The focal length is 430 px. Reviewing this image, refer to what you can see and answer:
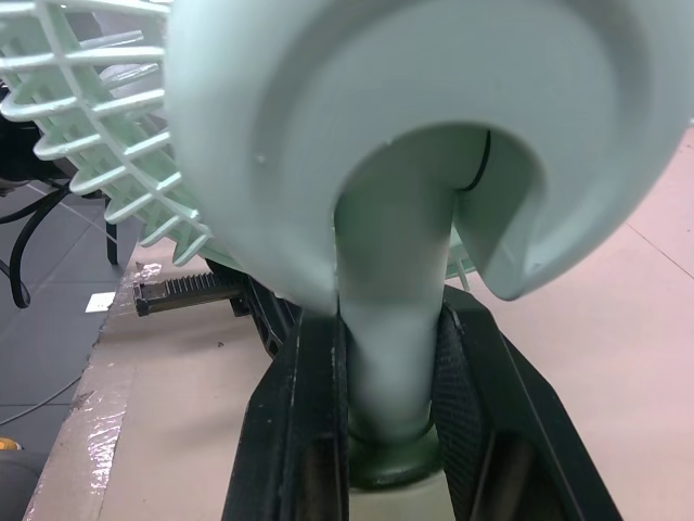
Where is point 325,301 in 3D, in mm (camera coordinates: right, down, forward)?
(-3, 6, 63)

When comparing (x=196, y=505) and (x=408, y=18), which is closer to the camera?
(x=408, y=18)

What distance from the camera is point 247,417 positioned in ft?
0.20

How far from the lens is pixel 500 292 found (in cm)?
6.5

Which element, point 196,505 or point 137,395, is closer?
point 196,505

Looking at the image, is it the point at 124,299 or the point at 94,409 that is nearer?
the point at 94,409

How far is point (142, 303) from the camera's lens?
203 millimetres

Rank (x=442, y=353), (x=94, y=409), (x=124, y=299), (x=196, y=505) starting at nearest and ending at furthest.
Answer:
(x=442, y=353)
(x=196, y=505)
(x=94, y=409)
(x=124, y=299)

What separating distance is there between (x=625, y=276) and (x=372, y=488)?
0.892 ft

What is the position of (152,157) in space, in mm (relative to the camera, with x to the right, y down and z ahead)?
(-34, -19, 75)

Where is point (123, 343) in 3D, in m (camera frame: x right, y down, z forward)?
(-0.129, 0.046, 0.245)

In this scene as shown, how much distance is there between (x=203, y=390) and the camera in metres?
0.22

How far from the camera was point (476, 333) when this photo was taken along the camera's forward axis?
2.72 inches

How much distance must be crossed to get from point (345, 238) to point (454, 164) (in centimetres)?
1.9

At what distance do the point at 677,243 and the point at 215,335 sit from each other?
33.1cm

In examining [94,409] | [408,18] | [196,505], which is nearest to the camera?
[408,18]

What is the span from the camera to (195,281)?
20.8 centimetres

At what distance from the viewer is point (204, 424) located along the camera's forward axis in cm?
20.4

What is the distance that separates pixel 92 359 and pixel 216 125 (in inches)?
9.32

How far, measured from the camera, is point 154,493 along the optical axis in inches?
7.08

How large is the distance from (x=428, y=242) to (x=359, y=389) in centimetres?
3.2

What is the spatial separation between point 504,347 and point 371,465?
37 mm

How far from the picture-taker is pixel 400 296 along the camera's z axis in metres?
0.07
